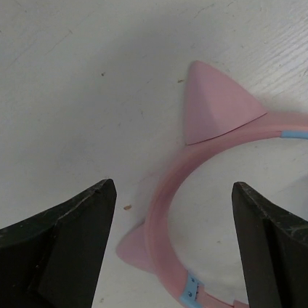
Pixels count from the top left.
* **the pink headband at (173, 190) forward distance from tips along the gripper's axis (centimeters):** 3
